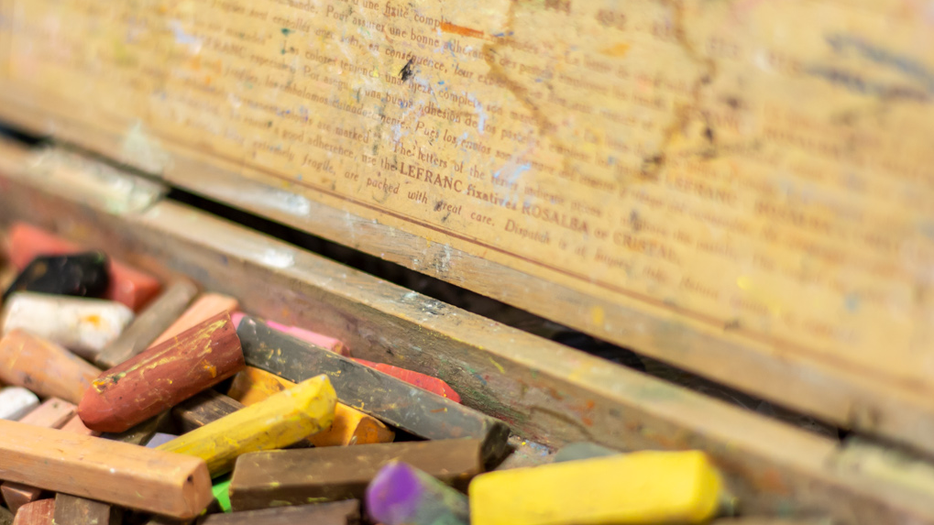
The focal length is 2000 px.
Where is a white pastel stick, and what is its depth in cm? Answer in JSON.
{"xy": [65, 320], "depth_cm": 40.1}
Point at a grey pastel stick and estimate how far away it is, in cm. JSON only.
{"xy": [369, 389], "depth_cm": 36.9}
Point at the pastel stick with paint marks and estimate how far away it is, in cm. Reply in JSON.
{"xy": [67, 461], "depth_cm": 35.9}
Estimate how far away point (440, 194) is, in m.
0.368
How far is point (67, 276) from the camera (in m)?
0.405
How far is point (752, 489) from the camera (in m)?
0.337
